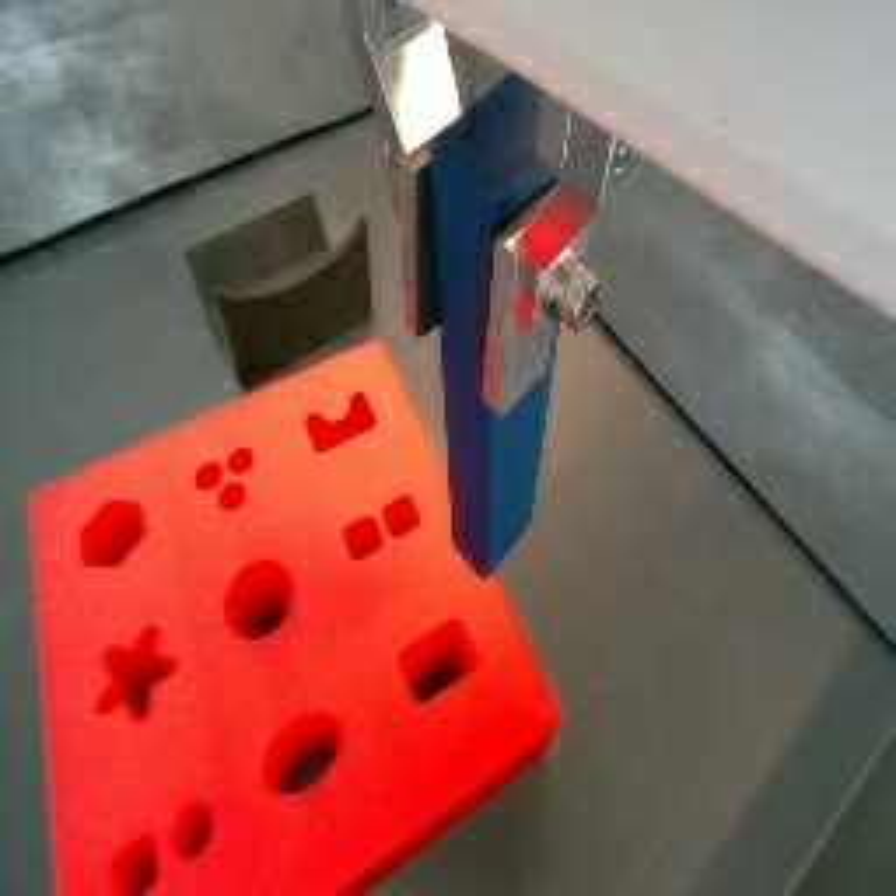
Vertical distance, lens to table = 12.9 in
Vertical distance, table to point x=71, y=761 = 2.0 in
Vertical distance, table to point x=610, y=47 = 11.7 in
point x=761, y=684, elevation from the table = 0.0 in
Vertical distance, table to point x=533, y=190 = 10.3 in
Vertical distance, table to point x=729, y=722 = 0.0 in
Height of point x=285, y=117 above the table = 0.7 in
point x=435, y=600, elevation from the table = 1.9 in
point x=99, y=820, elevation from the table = 2.0 in
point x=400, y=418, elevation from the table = 1.9 in
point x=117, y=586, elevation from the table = 2.0 in
